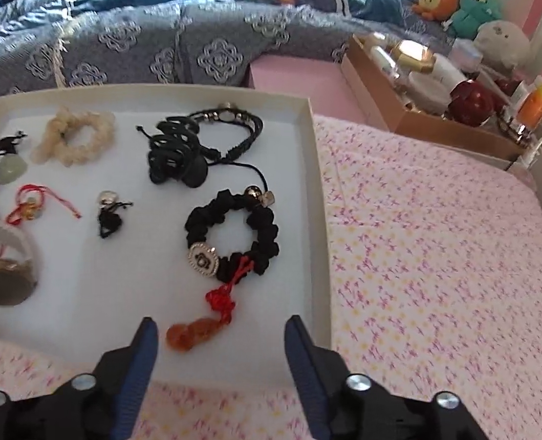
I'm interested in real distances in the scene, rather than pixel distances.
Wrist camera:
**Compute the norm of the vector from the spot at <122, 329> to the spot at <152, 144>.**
Around 0.13 metres.

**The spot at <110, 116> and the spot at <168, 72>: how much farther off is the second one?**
Around 0.30 metres.

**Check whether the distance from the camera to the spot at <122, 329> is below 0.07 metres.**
No.

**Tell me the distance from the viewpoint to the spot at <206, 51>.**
Around 0.51 metres.

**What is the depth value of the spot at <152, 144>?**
Around 0.20 metres.

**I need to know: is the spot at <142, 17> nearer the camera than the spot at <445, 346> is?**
No.

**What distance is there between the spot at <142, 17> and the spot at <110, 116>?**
Around 0.41 metres.

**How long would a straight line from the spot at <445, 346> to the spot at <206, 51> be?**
Around 0.56 metres.

